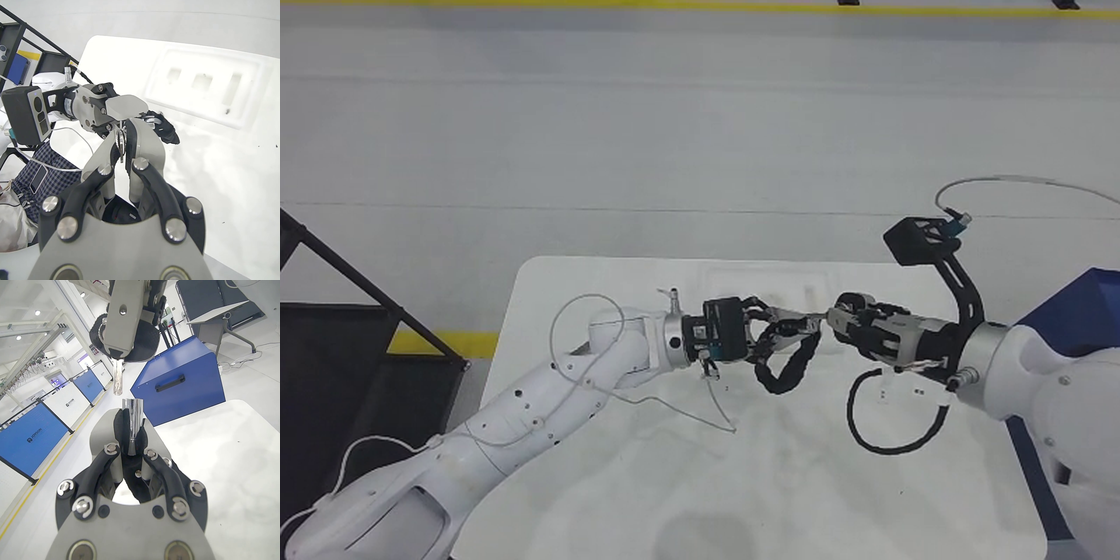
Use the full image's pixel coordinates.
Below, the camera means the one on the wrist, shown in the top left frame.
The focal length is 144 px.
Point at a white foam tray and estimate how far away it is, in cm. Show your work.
Position in the image: (204, 81)
Opposite edges: (155, 63), (256, 94)
Size in pixels = √((256 - 155)² + (94 - 63)²) = 106 px
Real size ≈ 32.4 cm
Depth = focal length · real size / size in pixels = 144 · 32.4 / 106 = 44.0 cm
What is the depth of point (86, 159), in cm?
61.4
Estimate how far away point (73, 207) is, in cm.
6.3
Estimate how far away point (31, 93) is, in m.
0.17
